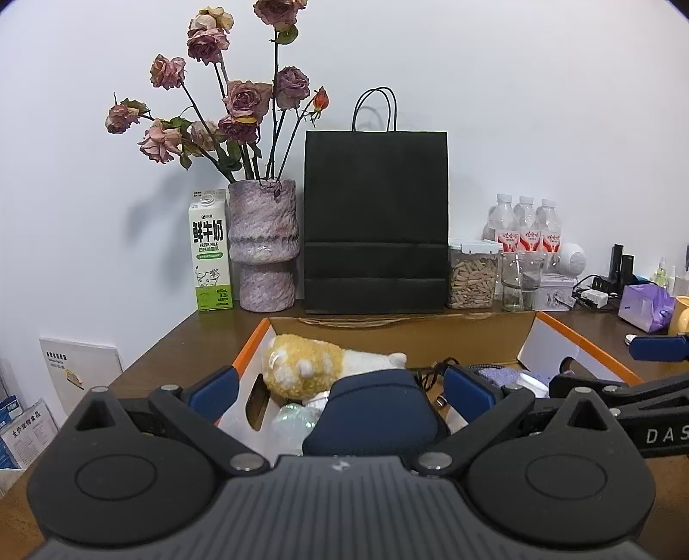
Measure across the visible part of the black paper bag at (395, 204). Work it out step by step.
Physical span ≈ 25.1 cm
Edges: (304, 204), (447, 204)
Span in pixels = 447 - 304 = 143 px
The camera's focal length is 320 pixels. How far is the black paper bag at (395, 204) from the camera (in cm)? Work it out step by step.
Distance from the camera = focal length · physical span / span in pixels = 320 · 25.1 / 143 = 56.2 cm
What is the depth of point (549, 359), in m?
0.30
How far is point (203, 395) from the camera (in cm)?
10.8
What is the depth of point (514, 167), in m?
0.62
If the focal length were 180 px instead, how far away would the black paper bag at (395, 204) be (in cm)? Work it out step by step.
Distance from the camera = focal length · physical span / span in pixels = 180 · 25.1 / 143 = 31.6 cm
